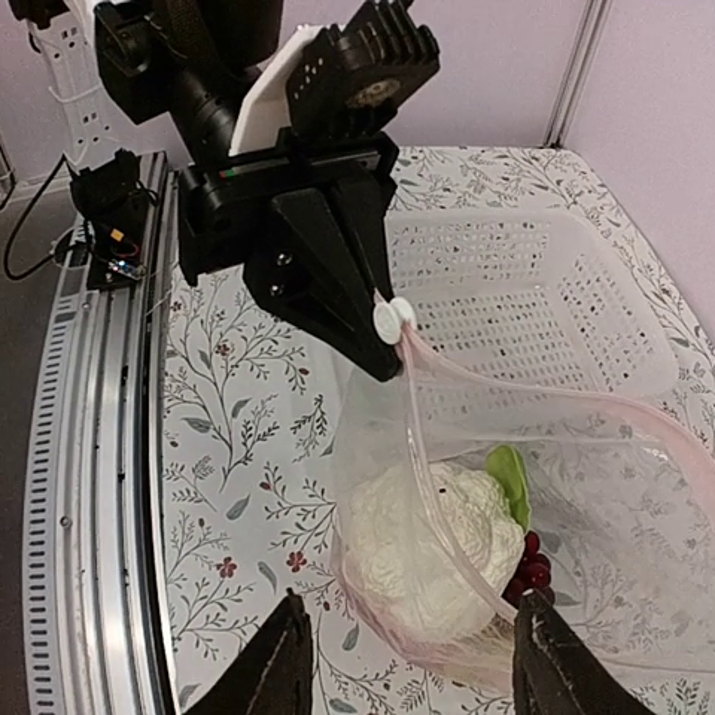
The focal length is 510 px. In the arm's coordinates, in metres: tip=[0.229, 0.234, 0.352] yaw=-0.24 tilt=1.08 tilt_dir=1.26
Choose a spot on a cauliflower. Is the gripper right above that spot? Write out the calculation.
Cauliflower: pixel (407, 581)
Where the gripper would land: (357, 662)
Error right in the image ≈ 0.021 m
Error up in the image ≈ 0.040 m
Image right, in the arm's axes = (cos(yaw), sin(yaw)) = (cos(-0.24), sin(-0.24)) = (0.971, -0.238)
Image up, in the arm's axes = (-sin(yaw), cos(yaw)) = (0.238, 0.971)
Move = error right * image right + error up * image up = 0.021 * (0.971, -0.238) + 0.040 * (0.238, 0.971) = (0.030, 0.034) m
Goal = tip + move = (0.229, 0.234) + (0.030, 0.034) = (0.259, 0.268) m
Distance to move = sqrt(0.030^2 + 0.034^2) = 0.045 m
Lined up (within 0.02 m)? 0.045 >= 0.02, so no
